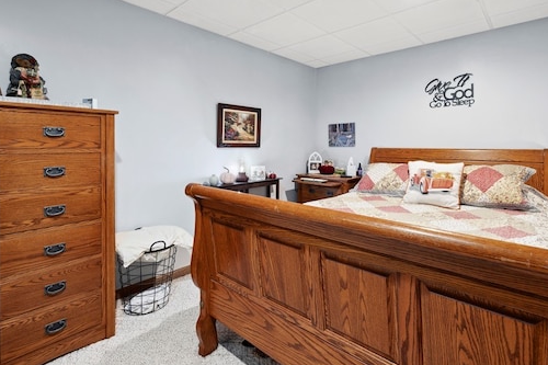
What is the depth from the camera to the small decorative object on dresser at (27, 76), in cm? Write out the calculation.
Opposite edges: (27, 53), (27, 98)
Physical span across the line of sight ≈ 28.4 cm
Apparent span = 98 - 53 = 45 px
Focal length ≈ 310 px
Distance = focal length * physical span / apparent span = 310 * 28.4 / 45 = 195.6 cm
